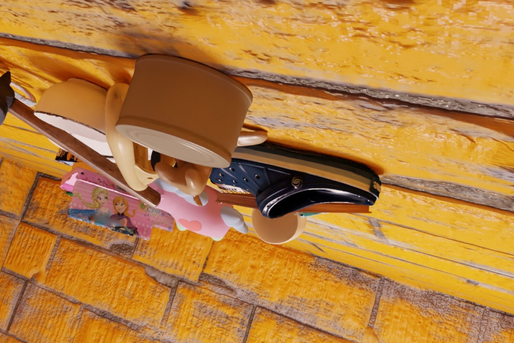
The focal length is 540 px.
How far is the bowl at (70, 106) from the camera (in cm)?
73.2
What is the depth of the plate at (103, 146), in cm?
91.5
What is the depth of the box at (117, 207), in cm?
108.1
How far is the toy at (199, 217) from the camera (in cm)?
103.0
